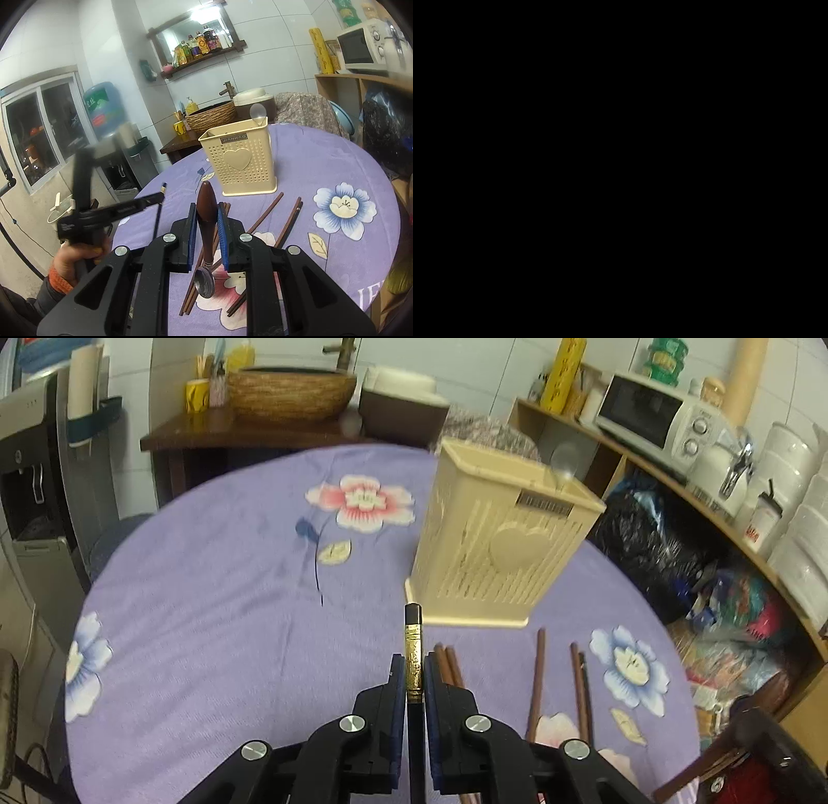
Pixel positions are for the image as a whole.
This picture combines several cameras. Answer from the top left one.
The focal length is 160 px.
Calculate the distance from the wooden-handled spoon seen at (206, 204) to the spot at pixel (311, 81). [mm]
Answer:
About 1392 millimeters, straight-line.
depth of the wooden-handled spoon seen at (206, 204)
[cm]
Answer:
Roughly 10.9 centimeters.
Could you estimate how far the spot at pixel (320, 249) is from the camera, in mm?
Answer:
Somewhere near 169 millimeters.
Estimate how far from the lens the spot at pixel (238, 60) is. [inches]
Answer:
It's 41.0 inches away.
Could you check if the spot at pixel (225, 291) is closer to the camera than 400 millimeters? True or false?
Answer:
true
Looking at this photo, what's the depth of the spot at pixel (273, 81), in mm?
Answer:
I'd estimate 1055 millimeters.
